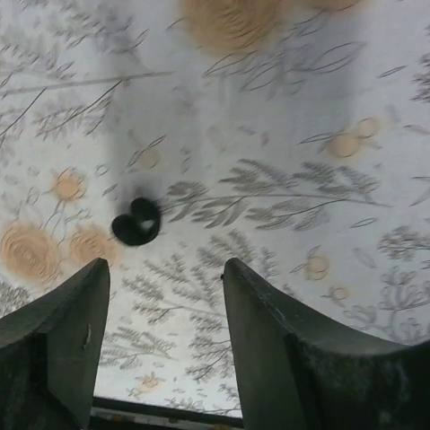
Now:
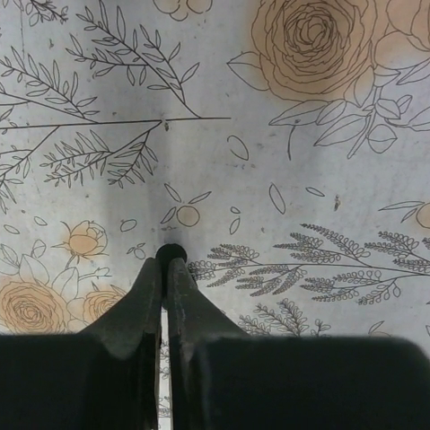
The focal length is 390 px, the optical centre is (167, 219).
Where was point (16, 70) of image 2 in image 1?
[12, 45]
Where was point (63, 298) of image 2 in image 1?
[53, 240]
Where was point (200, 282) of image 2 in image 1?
[163, 218]
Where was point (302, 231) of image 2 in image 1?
[240, 166]
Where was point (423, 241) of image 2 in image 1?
[339, 168]
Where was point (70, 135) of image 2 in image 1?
[54, 95]
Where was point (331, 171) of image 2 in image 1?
[257, 111]
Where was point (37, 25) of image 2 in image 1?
[25, 9]
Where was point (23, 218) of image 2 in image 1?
[20, 169]
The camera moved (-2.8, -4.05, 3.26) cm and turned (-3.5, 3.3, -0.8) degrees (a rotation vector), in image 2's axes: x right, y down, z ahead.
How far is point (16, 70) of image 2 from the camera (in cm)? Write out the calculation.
Same point in image 1: (12, 45)
Lens distortion: small
Corrected for the turn = (12, 45) rotated by (3.5, -3.3, 0.8) degrees = (-17, 8)
Shift in y = 8 - 70 = -62 px
Pixels from centre = 8 - 219 = -211 px
Depth = (focal length * move down - pixels from centre * move ahead) / shift = (390 * (-4.05) - (-211) * 3.26) / (-62) = (-1579.5 - (-687.86)) / (-62) = -891.64 / (-62) = 14.4 cm
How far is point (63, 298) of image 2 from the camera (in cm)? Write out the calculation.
Same point in image 1: (53, 240)
Lens distortion: small
Corrected for the turn = (53, 240) rotated by (3.5, -3.3, 0.8) degrees = (28, 215)
Shift in y = 215 - 298 = -83 px
Pixels from centre = 215 - 219 = -4 px
Depth = (focal length * move down - pixels from centre * move ahead) / shift = (390 * (-4.05) - (-4) * 3.26) / (-83) = (-1579.5 - (-13.04)) / (-83) = -1566.46 / (-83) = 18.9 cm
